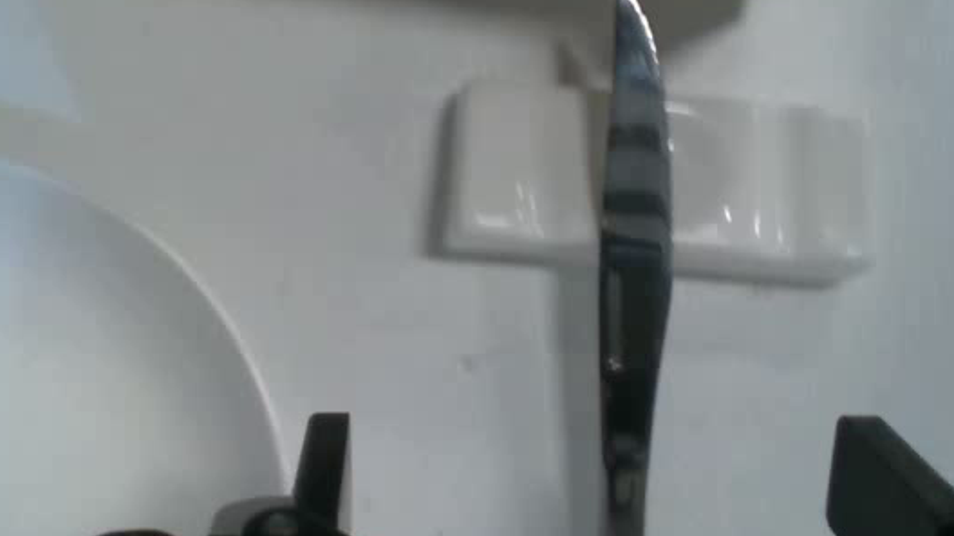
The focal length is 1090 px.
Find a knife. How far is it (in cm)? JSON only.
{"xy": [635, 284], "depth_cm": 26.0}
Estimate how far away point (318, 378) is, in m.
0.266
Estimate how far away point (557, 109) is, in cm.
26.3
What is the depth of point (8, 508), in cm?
25.6
